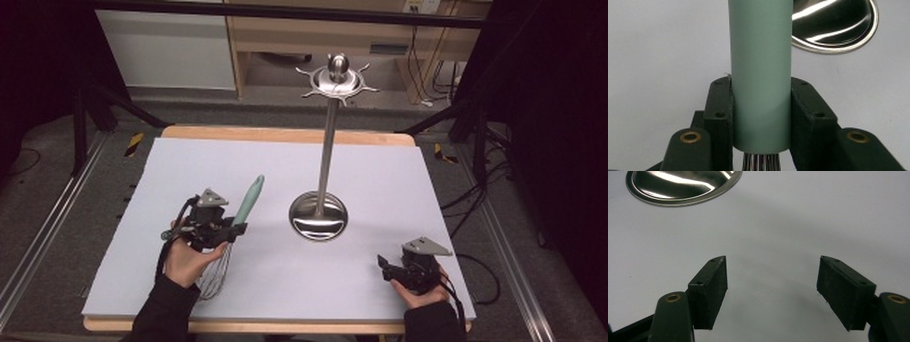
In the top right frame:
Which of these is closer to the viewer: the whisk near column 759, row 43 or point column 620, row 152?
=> whisk near column 759, row 43
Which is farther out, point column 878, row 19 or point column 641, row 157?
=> point column 878, row 19
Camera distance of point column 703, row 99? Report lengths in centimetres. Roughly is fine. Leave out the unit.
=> 20
